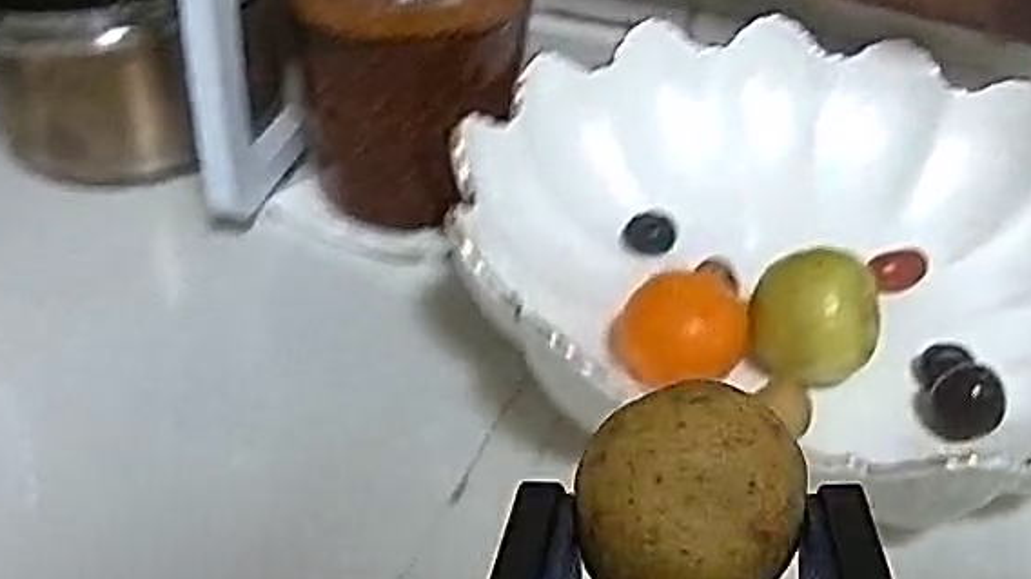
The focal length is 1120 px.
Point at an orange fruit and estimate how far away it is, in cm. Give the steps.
Position in the image: (685, 329)
Opposite edges: (612, 328), (748, 328)
Apparent size = 748 - 612 = 136 px
Real size ≈ 4.7 cm
Distance from the camera = focal length × real size / apparent size = 1120 × 4.7 / 136 = 38.7 cm
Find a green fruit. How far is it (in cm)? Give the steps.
Position in the image: (815, 304)
Opposite edges: (814, 247), (814, 387)
Apparent size = 387 - 247 = 140 px
Real size ≈ 4.9 cm
Distance from the camera = focal length × real size / apparent size = 1120 × 4.9 / 140 = 39.2 cm
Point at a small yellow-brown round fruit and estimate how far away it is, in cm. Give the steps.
Position in the image: (696, 476)
Opposite edges: (578, 506), (803, 506)
Apparent size = 803 - 578 = 225 px
Real size ≈ 2.3 cm
Distance from the camera = focal length × real size / apparent size = 1120 × 2.3 / 225 = 11.4 cm
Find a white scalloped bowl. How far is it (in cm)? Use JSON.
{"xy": [766, 140], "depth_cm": 50.9}
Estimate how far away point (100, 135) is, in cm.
45.5
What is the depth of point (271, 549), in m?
0.322
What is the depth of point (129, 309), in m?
0.409
